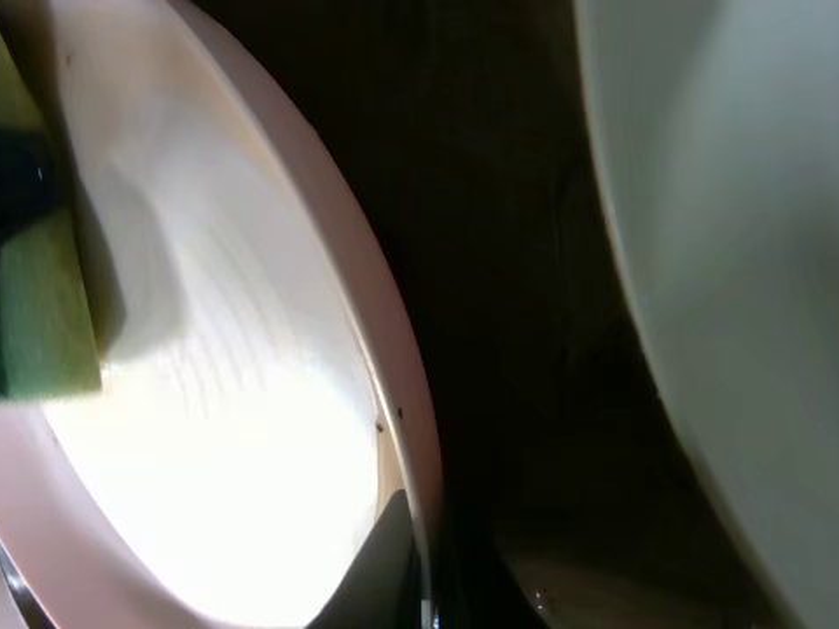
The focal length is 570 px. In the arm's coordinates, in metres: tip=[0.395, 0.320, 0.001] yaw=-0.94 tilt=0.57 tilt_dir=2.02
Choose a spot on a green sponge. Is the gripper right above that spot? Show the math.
Green sponge: pixel (2, 331)
Going straight down, the gripper lands at: (431, 518)
Gap right in the picture ~ -0.103 m
Gap up in the picture ~ 0.018 m
Picture right, in the arm's axes = (cos(yaw), sin(yaw)) = (cos(-0.94), sin(-0.94)) = (0.590, -0.808)
Picture up, in the arm's axes = (-sin(yaw), cos(yaw)) = (0.808, 0.590)
Move = gap right * picture right + gap up * picture up = -0.103 * (0.590, -0.808) + 0.018 * (0.808, 0.590) = (-0.046, 0.094) m
Target = tip + move = (0.395, 0.320) + (-0.046, 0.094) = (0.349, 0.414) m
Length of the move = sqrt((-0.046)**2 + 0.094**2) = 0.105 m
Lined up (within 0.02 m)? 0.105 >= 0.02, so no
